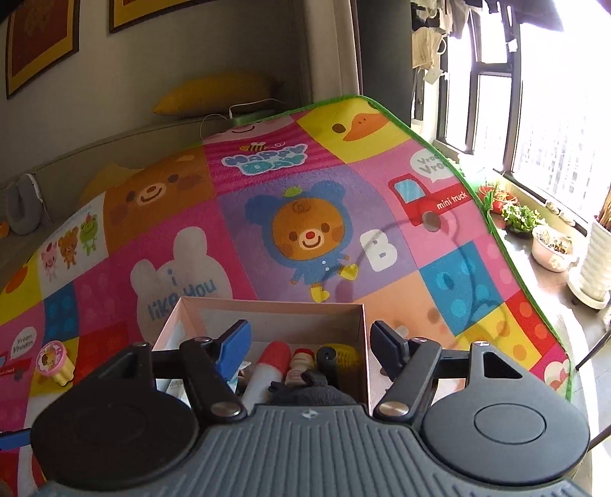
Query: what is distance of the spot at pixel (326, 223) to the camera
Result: Around 13.6 inches.
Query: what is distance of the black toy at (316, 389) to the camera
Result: Around 7.5 inches.
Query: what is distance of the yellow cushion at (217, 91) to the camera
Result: Around 30.2 inches.
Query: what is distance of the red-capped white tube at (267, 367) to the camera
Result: Around 10.3 inches.
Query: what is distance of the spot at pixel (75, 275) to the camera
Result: Around 13.7 inches.
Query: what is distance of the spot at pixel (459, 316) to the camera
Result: Around 12.7 inches.
